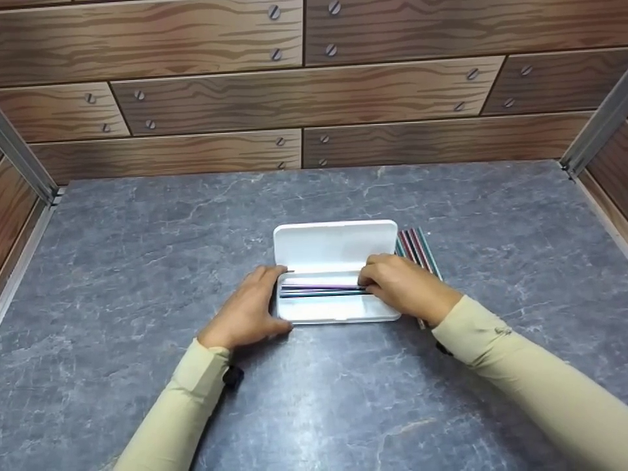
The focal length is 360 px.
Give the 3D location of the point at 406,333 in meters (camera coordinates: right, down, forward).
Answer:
(0.144, 0.155, 0.589)

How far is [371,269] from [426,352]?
0.504 feet

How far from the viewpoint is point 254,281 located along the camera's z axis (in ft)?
1.825

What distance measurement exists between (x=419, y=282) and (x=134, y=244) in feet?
1.720

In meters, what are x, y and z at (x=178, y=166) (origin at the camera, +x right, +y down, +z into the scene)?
(-0.305, -0.156, 0.771)

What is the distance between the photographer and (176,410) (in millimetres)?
414

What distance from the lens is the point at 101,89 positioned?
608 millimetres

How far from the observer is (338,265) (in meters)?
0.634

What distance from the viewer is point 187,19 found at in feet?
1.768

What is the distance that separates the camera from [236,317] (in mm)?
490

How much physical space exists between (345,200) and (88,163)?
57.4cm

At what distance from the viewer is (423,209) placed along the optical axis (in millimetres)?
747

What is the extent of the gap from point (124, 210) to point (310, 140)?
42.5 cm

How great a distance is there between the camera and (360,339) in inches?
22.83

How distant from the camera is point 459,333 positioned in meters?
0.464

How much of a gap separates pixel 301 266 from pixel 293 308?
0.249ft

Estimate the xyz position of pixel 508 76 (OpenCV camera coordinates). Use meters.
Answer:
(0.350, -0.289, 0.691)

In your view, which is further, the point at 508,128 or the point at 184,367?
the point at 508,128

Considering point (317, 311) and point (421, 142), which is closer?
point (317, 311)

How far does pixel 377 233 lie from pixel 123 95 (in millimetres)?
527

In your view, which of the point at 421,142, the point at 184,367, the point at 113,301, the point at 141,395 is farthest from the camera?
the point at 421,142

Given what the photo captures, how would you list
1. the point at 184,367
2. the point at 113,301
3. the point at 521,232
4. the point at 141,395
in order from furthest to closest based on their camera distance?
the point at 521,232, the point at 113,301, the point at 141,395, the point at 184,367
